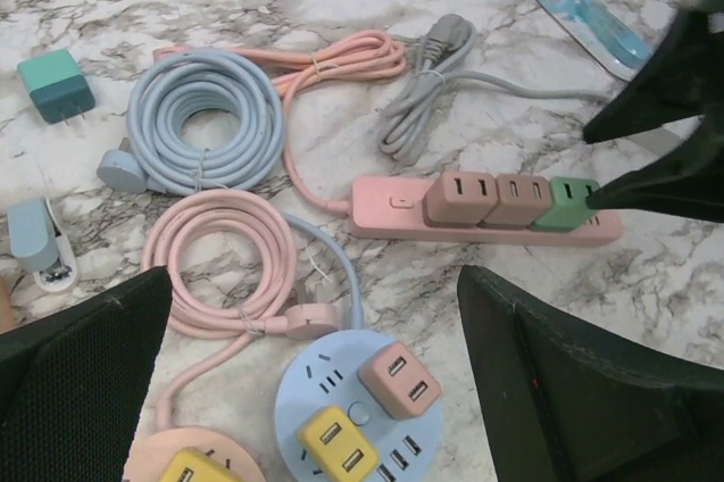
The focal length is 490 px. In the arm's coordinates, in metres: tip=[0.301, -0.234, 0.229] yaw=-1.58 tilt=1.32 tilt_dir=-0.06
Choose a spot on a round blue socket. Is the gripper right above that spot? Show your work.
Round blue socket: pixel (322, 384)
Going straight down, the gripper lands at: (272, 372)
Gap right in the image ~ 0.030 m
Gap up in the image ~ -0.011 m
Image right, in the arm's axes = (cos(yaw), sin(yaw)) = (cos(-1.58), sin(-1.58)) = (-0.009, -1.000)
Image up, in the arm's axes = (-sin(yaw), cos(yaw)) = (1.000, -0.009)
Move = gap right * image right + gap up * image up = 0.030 * (-0.009, -1.000) + (-0.011) * (1.000, -0.009) = (-0.011, -0.030) m
Goal = tip + move = (0.301, -0.234) + (-0.011, -0.030) = (0.290, -0.264) m
Distance to move = sqrt((-0.011)**2 + (-0.030)**2) = 0.032 m
Lined up (within 0.02 m)? 0.032 >= 0.02, so no
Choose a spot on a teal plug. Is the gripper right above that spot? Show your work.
Teal plug: pixel (51, 73)
Going straight down, the gripper lands at: (272, 372)
Gap right in the image ~ -0.181 m
Gap up in the image ~ 0.213 m
Image right, in the arm's axes = (cos(yaw), sin(yaw)) = (cos(-1.58), sin(-1.58)) = (-0.009, -1.000)
Image up, in the arm's axes = (-sin(yaw), cos(yaw)) = (1.000, -0.009)
Move = gap right * image right + gap up * image up = -0.181 * (-0.009, -1.000) + 0.213 * (1.000, -0.009) = (0.215, 0.179) m
Goal = tip + move = (0.301, -0.234) + (0.215, 0.179) = (0.516, -0.055) m
Distance to move = sqrt(0.215**2 + 0.179**2) = 0.280 m
Lined up (within 0.02 m)? 0.280 >= 0.02, so no
